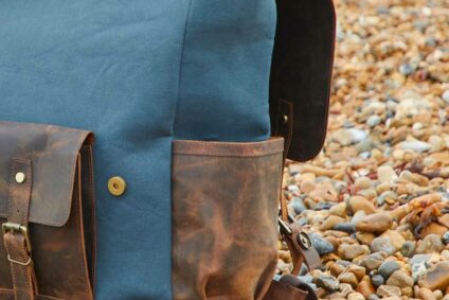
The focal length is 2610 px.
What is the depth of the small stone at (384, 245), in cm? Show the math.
Edges: (370, 248), (396, 248)
Real span ≈ 3.1 cm
Span in the image = 396 − 370 = 26 px
Depth = focal length × real span / span in the image = 2610 × 3.1 / 26 = 311.2 cm
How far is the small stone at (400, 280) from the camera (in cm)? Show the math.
Edges: (387, 279), (413, 285)
Real span ≈ 3.2 cm
Span in the image = √((413 − 387)² + (285 − 279)²) = 27 px
Depth = focal length × real span / span in the image = 2610 × 3.2 / 27 = 309.3 cm
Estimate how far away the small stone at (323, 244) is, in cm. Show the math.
Edges: (313, 232), (323, 256)
Real span ≈ 3.2 cm
Span in the image = √((323 − 313)² + (256 − 232)²) = 26 px
Depth = focal length × real span / span in the image = 2610 × 3.2 / 26 = 321.2 cm
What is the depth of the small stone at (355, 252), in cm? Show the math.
Edges: (338, 251), (369, 251)
Real span ≈ 3.9 cm
Span in the image = 369 − 338 = 31 px
Depth = focal length × real span / span in the image = 2610 × 3.9 / 31 = 328.4 cm
